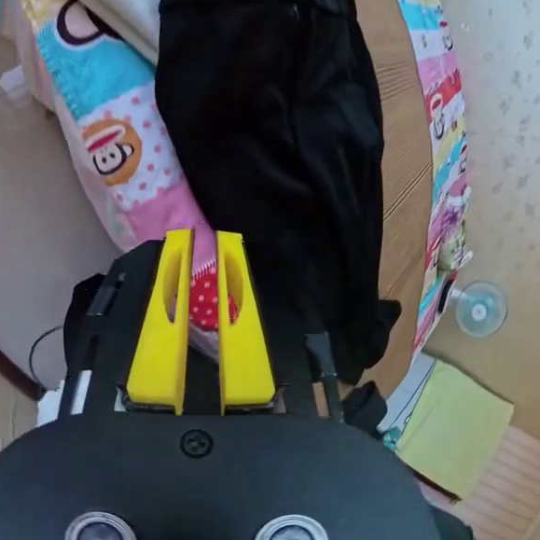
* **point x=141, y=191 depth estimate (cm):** 33.7
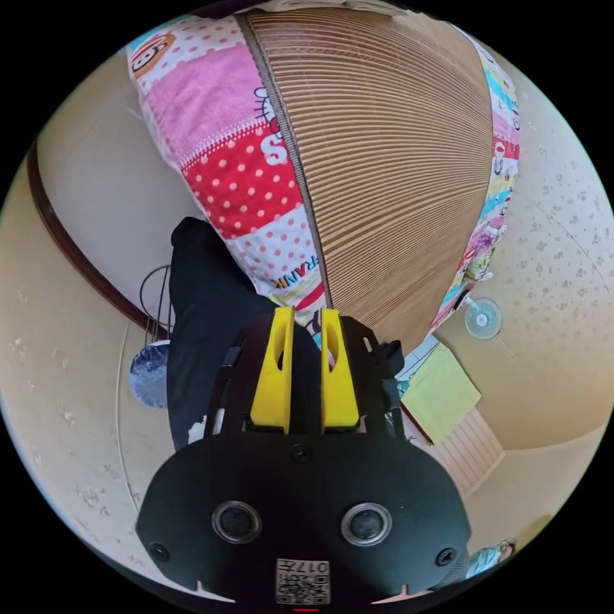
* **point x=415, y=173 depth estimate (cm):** 31.0
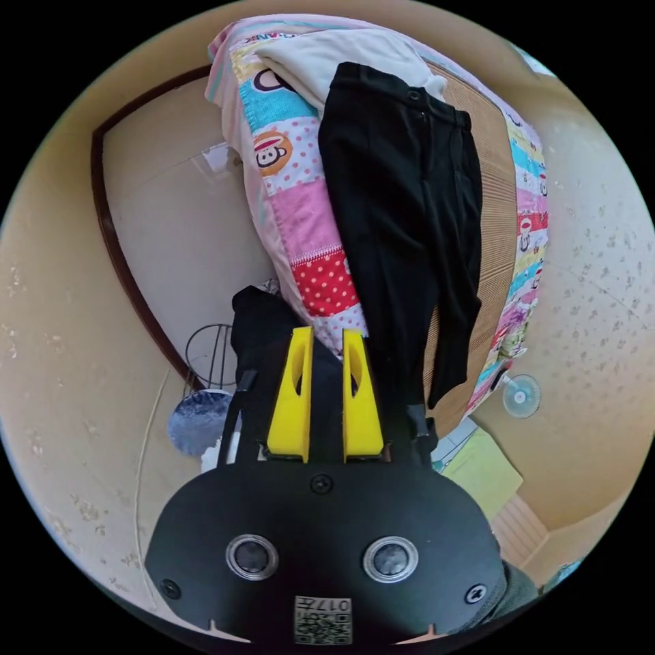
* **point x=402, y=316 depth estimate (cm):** 50.6
